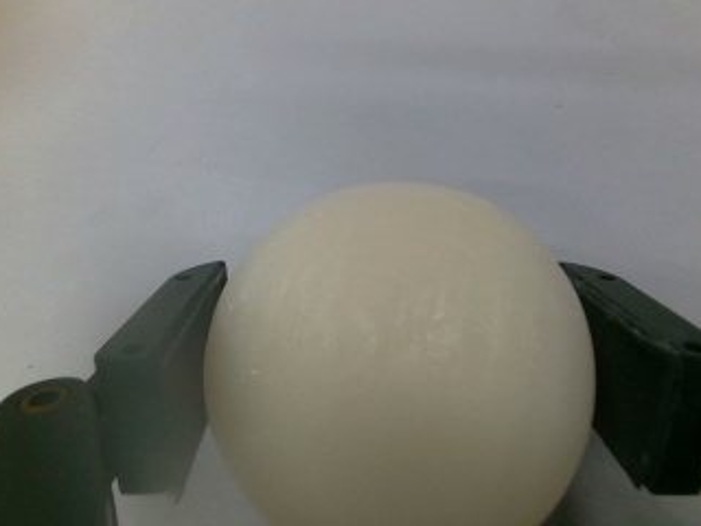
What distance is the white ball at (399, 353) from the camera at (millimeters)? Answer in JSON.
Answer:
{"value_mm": 65}
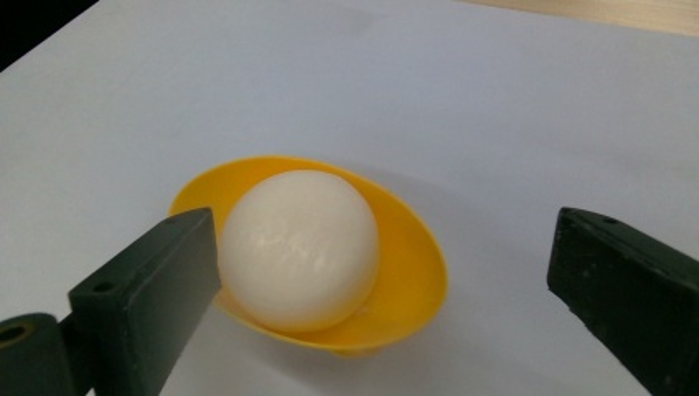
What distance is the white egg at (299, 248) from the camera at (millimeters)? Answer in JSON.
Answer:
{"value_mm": 140}
